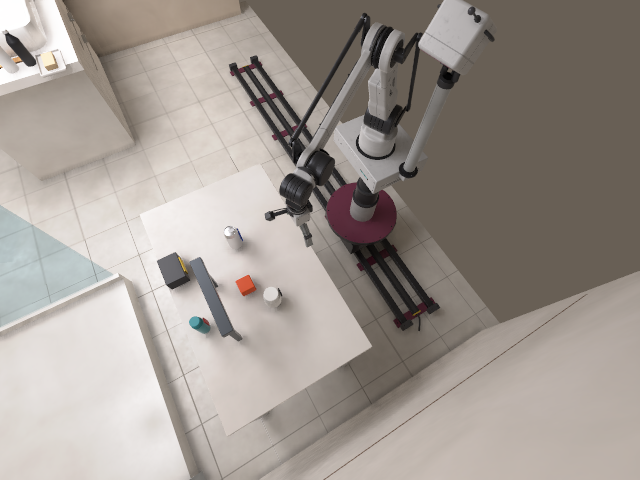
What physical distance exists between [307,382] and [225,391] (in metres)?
0.30

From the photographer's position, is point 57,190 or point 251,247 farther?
point 57,190

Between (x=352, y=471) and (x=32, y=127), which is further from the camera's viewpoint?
(x=32, y=127)

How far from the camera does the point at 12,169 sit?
2.59 m

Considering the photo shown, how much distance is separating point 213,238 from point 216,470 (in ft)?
4.29

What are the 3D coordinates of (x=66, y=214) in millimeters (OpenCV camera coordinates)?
(-1875, -189, 2428)

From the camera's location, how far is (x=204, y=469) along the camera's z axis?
1.78 metres

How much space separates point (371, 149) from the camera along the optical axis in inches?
59.56

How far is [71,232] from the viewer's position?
2.37m

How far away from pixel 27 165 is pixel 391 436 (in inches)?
116.58

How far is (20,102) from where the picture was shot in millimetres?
2054

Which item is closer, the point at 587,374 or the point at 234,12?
the point at 587,374

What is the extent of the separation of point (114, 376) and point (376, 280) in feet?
5.45

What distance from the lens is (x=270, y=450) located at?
1.83m

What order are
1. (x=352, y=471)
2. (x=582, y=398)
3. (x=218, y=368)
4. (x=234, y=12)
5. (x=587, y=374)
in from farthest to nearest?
(x=234, y=12) > (x=218, y=368) > (x=352, y=471) > (x=587, y=374) > (x=582, y=398)

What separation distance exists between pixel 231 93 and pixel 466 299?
262.3 cm

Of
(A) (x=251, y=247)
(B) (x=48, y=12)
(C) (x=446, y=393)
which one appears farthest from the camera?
(B) (x=48, y=12)

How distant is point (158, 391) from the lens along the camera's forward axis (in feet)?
5.98

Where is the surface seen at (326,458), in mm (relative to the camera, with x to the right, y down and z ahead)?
(25, 833, 1252)

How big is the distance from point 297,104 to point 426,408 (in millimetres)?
2650

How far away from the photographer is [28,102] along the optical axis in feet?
6.81

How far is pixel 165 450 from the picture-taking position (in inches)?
67.21

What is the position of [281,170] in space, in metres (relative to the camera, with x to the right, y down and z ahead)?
(-0.310, -0.560, 2.645)
